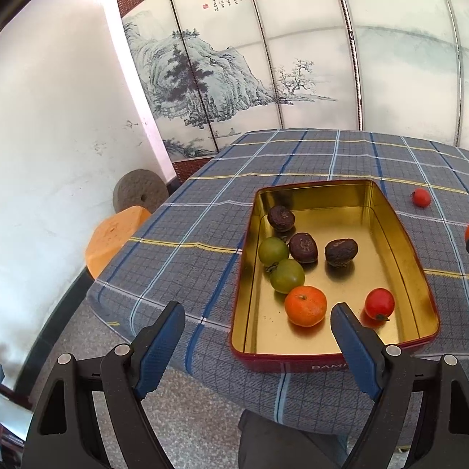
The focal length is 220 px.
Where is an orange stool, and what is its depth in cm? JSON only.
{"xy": [112, 233], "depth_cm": 75.7}
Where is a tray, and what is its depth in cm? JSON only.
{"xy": [331, 210], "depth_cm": 32.3}
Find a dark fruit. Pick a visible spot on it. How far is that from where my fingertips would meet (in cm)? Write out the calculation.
Where the fingertips would meet: pixel (256, 302), depth ≈ 13.1 cm
Dark fruit: pixel (302, 245), depth ≈ 25.5 cm
Forward = object depth − fingertip depth = 25.5 − 13.1 = 12.4 cm
Right of the fingertips ≈ 5.4 cm
Down from the fingertips ≈ -3.4 cm
Total distance = √(forward² + right² + down²) = √(12.4² + 5.4² + (-3.4)²) = 13.9 cm
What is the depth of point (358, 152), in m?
0.465
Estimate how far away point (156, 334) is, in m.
0.080
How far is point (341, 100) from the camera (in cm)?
80.4
